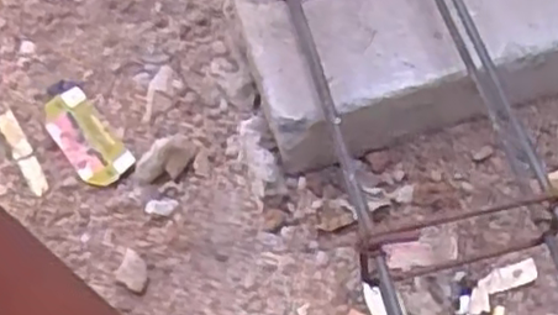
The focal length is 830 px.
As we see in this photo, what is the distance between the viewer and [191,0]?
0.739 meters

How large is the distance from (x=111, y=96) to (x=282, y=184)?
0.174 metres

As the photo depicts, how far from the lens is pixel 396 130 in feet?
2.019

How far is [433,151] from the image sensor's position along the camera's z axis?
2.041ft

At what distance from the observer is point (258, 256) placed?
1.996 feet

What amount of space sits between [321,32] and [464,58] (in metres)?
0.113

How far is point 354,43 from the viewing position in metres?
0.603

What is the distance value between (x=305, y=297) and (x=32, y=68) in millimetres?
320

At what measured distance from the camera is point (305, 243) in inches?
23.92

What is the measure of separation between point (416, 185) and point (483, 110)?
0.076 metres

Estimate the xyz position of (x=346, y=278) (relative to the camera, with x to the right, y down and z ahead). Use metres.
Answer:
(0.049, 0.087, 0.594)

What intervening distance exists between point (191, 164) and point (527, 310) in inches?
10.77

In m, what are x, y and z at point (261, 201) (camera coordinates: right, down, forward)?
(-0.012, 0.033, 0.622)

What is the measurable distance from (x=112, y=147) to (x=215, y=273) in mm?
136

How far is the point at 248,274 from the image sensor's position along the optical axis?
0.604 m

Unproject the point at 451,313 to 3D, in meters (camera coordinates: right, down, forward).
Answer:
(0.119, 0.108, 0.565)

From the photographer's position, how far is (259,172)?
0.622m

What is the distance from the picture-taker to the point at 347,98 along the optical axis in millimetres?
577
